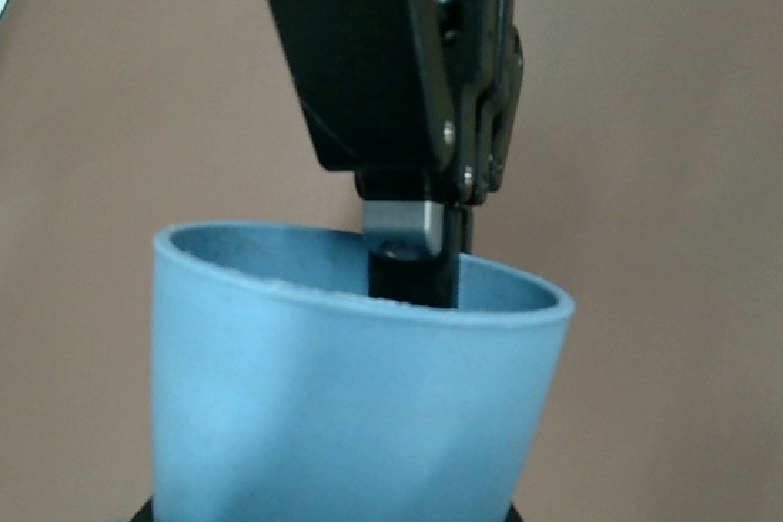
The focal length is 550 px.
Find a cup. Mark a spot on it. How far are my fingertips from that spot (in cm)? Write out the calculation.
Where the fingertips would meet: at (334, 504), depth ≈ 16.4 cm
Cup: at (344, 432), depth ≈ 8.7 cm
Ahead = object depth - fingertip depth = 8.7 - 16.4 = -7.7 cm
Right of the fingertips ≈ 0.6 cm
Down from the fingertips ≈ -4.1 cm
Straight-line distance = sqrt(ahead^2 + right^2 + down^2) = sqrt((-7.7)^2 + 0.6^2 + (-4.1)^2) = 8.7 cm
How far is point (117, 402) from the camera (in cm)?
51.5
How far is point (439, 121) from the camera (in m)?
0.125
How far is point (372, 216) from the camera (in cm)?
13.9
